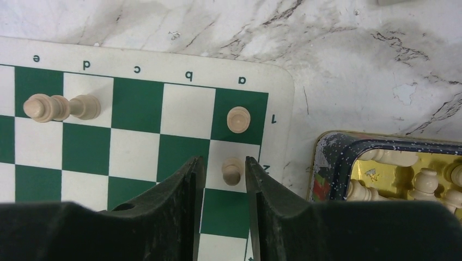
The distance from the fingertips to the board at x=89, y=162 is 10.8 cm.
